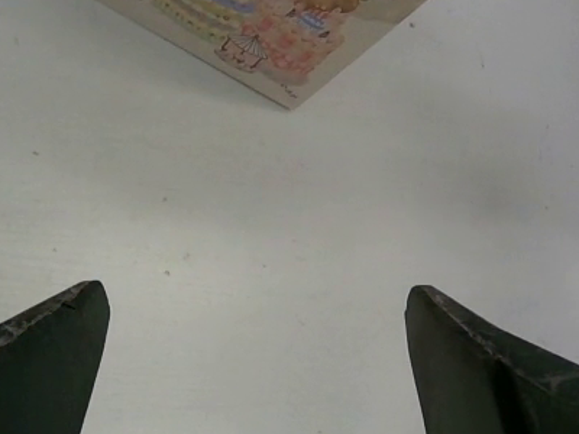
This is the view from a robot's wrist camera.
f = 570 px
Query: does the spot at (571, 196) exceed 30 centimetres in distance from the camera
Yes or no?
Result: Yes.
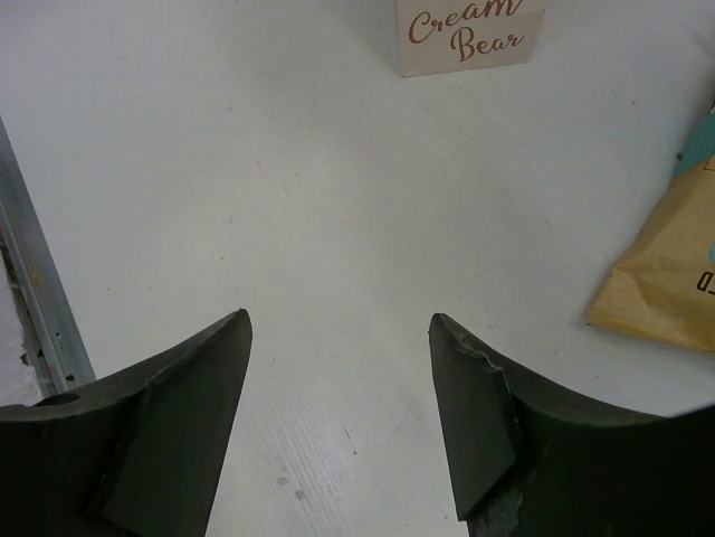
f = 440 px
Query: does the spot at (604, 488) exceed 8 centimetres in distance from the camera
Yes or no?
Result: No.
